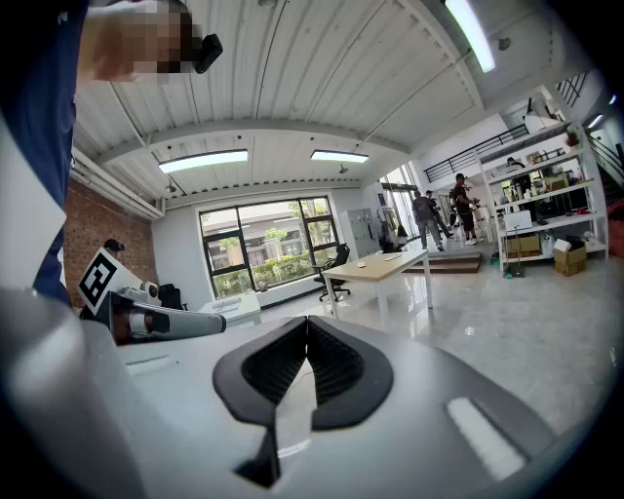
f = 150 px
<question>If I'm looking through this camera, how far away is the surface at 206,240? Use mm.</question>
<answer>It's about 2878 mm away.</answer>
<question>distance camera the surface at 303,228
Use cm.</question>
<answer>383.2 cm.</answer>
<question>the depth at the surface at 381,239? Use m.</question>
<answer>It's 4.227 m away.</answer>
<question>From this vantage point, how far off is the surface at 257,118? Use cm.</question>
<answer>Its depth is about 140.7 cm.</answer>
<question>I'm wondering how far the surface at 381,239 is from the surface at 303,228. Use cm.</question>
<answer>Somewhere around 242.0 cm.</answer>
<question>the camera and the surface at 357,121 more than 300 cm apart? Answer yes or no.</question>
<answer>no</answer>
